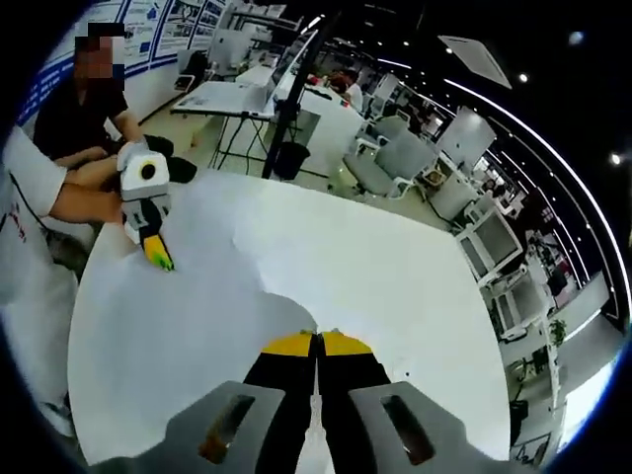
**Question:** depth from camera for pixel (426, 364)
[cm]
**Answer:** 34.7 centimetres.

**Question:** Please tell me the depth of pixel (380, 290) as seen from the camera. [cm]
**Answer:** 42.9 centimetres.

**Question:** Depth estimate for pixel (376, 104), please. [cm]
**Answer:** 356.8 centimetres.

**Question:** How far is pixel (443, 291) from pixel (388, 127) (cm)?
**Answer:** 257.6 centimetres.

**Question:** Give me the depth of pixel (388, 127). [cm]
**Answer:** 240.2 centimetres.

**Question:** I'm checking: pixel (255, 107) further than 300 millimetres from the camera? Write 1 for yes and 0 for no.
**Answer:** 1

